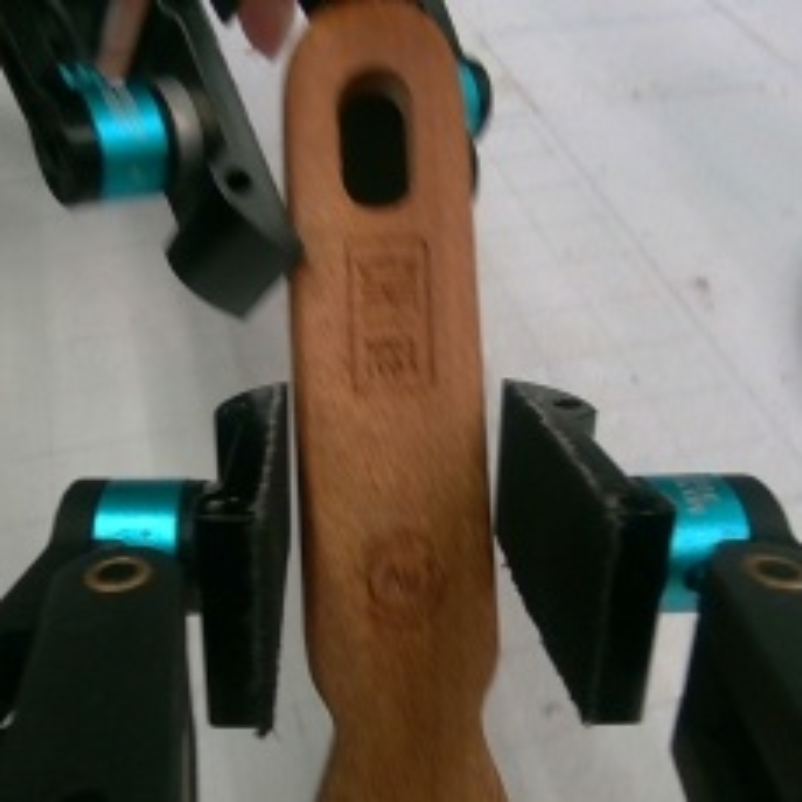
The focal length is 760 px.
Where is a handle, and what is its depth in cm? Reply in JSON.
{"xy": [386, 365], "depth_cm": 8.8}
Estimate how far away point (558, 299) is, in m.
0.24
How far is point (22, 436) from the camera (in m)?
0.21
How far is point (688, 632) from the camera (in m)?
0.18
